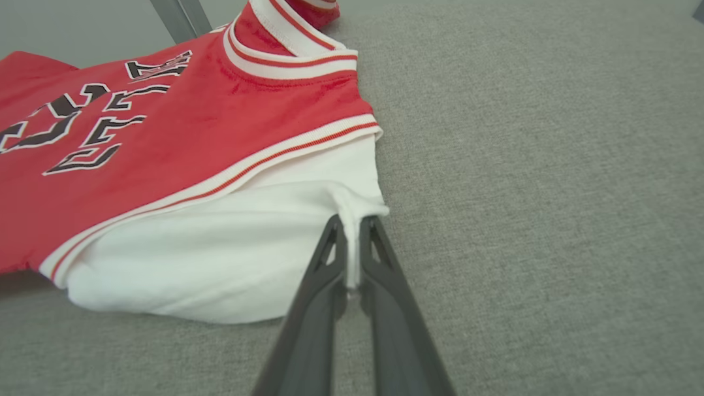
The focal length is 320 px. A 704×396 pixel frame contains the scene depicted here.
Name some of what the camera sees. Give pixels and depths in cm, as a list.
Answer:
- striped collar (288, 27): 21.9 cm

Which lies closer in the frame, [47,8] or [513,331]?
[513,331]

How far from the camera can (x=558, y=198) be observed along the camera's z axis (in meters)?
0.151

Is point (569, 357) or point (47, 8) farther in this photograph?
point (47, 8)

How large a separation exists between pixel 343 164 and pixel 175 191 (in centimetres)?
8.4

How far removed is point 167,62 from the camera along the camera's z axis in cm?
24.9

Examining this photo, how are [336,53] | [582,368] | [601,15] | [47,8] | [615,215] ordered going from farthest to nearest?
[47,8], [601,15], [336,53], [615,215], [582,368]

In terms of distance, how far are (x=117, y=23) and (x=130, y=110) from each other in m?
0.455

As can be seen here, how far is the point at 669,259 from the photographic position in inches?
5.14

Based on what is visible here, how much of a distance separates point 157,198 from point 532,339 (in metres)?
0.173

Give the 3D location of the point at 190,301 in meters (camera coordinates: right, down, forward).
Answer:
(-0.064, 0.041, 0.125)

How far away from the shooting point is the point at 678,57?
0.672ft

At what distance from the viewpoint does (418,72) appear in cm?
21.6

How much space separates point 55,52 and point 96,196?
60.6 cm

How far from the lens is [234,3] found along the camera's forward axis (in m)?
0.518

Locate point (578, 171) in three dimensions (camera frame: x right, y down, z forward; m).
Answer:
(0.110, -0.013, 0.158)

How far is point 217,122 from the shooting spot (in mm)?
192

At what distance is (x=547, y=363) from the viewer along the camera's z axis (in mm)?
115
